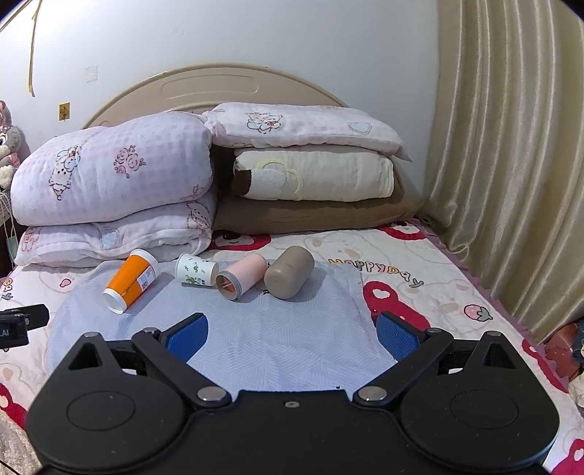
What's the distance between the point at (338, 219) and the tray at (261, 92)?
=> I can't find the tray in this picture.
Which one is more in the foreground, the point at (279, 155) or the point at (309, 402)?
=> The point at (309, 402).
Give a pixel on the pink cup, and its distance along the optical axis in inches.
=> (241, 276), 20.7 inches
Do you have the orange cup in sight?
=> Yes.
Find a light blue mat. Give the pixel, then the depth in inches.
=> (277, 340), 18.0 inches
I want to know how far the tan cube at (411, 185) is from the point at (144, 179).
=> I don't see the tan cube anywhere in the frame.
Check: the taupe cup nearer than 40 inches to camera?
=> Yes.
